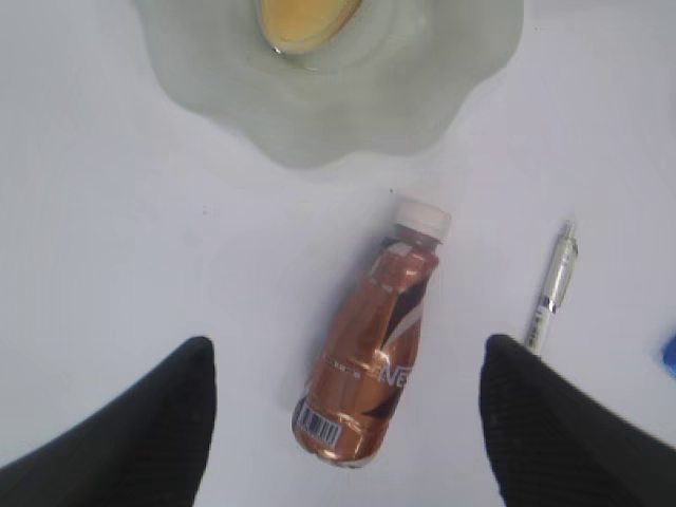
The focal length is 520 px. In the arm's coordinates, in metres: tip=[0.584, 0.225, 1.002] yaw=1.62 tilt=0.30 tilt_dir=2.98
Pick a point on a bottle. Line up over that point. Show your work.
Bottle: at (370, 342)
Where the gripper would land: (321, 258)
Error right in the image ≈ 0.027 m
Error up in the image ≈ -0.042 m
Image right, in the arm's axes = (cos(yaw), sin(yaw)) = (cos(1.62), sin(1.62)) = (-0.049, 0.999)
Image up, in the arm's axes = (-sin(yaw), cos(yaw)) = (-0.999, -0.049)
Move = error right × image right + error up × image up = 0.027 × (-0.049, 0.999) + (-0.042) × (-0.999, -0.049) = (0.041, 0.029) m
Target = tip + move = (0.584, 0.225) + (0.041, 0.029) = (0.625, 0.254) m
Length of the move = √(0.041² + 0.029²) = 0.050 m
Lined up already (within 0.02 m)? 0.050 ≥ 0.02, so no
